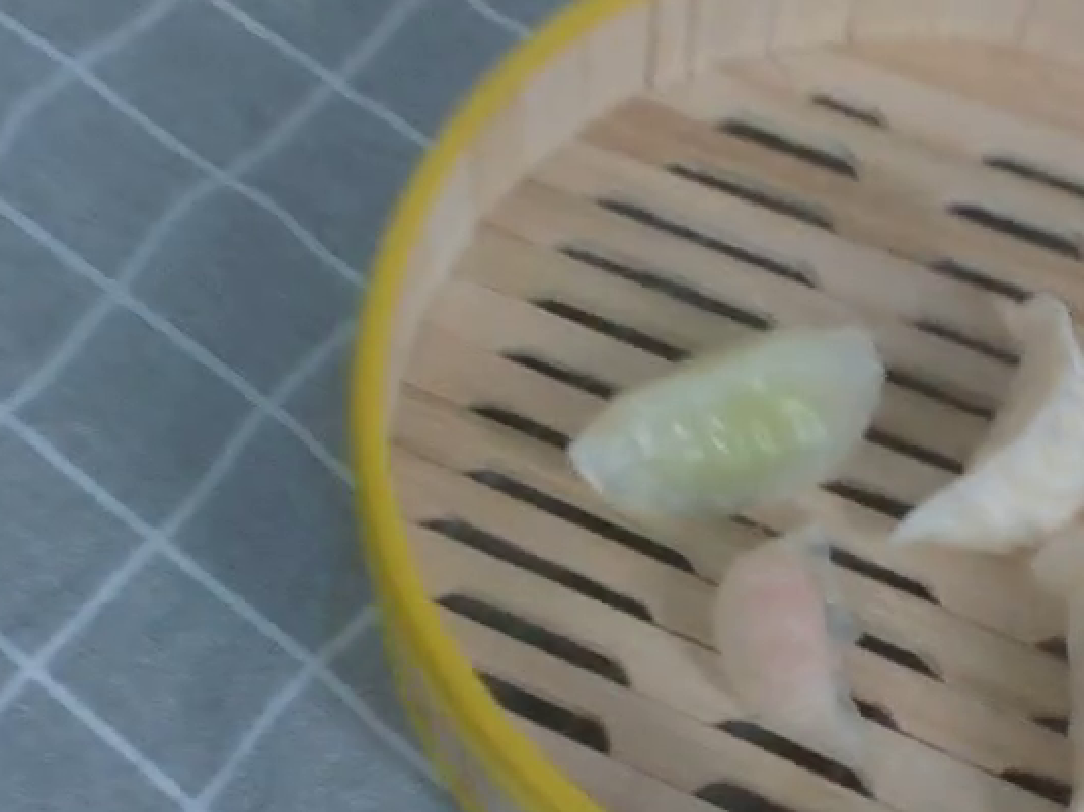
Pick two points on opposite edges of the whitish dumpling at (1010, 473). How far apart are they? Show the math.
Physical span ≈ 4.7 cm
Edges: (974, 550), (1075, 338)
Span in pixels = √((1075 − 974)² + (550 − 338)²) = 235 px
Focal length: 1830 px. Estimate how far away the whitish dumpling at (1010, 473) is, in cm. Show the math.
Distance from the camera = focal length × physical span / span in pixels = 1830 × 4.7 / 235 = 36.6 cm
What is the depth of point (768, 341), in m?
0.38
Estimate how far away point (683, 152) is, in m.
0.40
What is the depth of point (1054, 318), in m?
0.37
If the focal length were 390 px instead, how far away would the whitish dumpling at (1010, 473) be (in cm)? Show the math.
Distance from the camera = focal length × physical span / span in pixels = 390 × 4.7 / 235 = 7.8 cm
